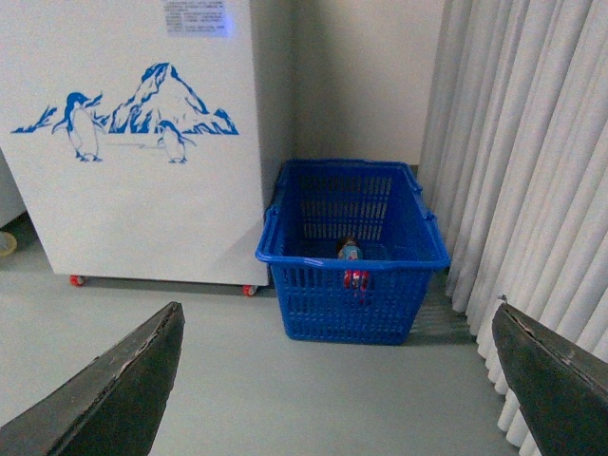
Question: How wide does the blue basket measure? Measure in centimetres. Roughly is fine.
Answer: 33cm

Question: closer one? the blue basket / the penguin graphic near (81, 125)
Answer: The penguin graphic

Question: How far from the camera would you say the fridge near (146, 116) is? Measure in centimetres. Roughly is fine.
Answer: 67cm

